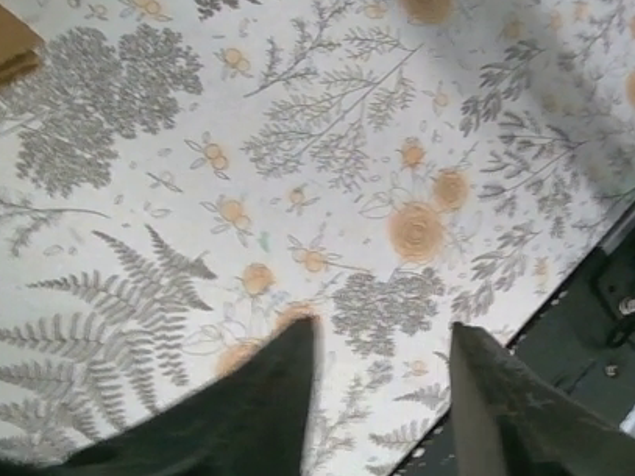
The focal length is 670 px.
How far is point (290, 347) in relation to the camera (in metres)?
0.125

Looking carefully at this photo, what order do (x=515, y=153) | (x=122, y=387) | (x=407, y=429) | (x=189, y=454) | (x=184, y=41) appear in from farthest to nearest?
(x=515, y=153) → (x=407, y=429) → (x=184, y=41) → (x=122, y=387) → (x=189, y=454)

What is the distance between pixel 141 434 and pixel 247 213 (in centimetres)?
33.1

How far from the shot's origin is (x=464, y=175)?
1.559ft

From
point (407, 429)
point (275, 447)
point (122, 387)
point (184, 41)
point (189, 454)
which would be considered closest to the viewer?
point (189, 454)

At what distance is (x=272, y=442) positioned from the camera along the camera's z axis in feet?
0.326

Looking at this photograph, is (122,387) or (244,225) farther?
(244,225)

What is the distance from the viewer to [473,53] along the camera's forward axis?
1.597 ft

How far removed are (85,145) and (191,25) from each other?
3.77 inches

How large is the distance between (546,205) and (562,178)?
2.8cm

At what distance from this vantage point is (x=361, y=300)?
1.435 feet

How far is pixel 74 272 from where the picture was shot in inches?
14.85

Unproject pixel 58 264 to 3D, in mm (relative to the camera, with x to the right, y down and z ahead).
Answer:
(-137, 15, 375)

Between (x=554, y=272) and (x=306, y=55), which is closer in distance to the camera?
(x=306, y=55)

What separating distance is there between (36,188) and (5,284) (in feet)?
0.174

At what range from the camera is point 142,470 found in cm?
6.9

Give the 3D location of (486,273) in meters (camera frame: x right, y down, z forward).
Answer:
(0.122, 0.026, 0.475)

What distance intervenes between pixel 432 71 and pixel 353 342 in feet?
0.652

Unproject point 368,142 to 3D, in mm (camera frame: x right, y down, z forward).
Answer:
(36, -63, 449)

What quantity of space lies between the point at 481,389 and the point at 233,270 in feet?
1.042

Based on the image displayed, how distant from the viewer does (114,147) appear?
39.0cm

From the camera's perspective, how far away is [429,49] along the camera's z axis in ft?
1.550
